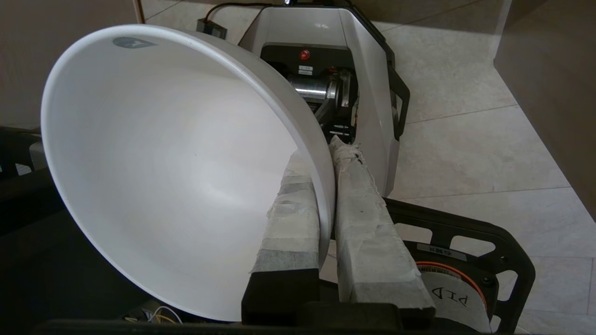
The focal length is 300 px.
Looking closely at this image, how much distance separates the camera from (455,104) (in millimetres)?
1037

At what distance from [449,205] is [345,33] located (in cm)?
84.1

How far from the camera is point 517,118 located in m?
1.00

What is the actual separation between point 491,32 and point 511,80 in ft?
0.92

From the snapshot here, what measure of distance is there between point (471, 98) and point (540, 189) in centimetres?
44.5

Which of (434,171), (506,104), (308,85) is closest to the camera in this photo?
(308,85)

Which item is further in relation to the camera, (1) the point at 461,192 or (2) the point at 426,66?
(1) the point at 461,192

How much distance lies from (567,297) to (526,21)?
1280 mm

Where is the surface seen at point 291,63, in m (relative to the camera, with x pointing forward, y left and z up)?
(0.881, 0.028, 0.312)

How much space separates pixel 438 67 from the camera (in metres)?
0.99

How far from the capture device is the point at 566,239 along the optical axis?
3.857 ft

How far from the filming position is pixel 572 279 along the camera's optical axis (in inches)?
49.73

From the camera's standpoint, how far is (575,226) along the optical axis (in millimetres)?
1134

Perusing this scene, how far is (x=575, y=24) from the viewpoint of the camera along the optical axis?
45.6cm

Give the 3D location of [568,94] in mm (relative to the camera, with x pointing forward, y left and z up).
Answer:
(440, -394, 112)

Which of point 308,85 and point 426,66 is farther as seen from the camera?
point 426,66

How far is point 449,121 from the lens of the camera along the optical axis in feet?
3.52

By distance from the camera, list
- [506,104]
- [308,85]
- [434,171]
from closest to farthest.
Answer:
[308,85], [506,104], [434,171]

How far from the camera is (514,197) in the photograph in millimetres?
1147

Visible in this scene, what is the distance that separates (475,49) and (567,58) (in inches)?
21.05

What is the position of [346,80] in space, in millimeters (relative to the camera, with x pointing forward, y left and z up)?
(863, -130, 257)

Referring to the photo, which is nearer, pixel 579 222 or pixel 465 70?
pixel 465 70

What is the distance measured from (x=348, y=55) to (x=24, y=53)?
38.12 inches
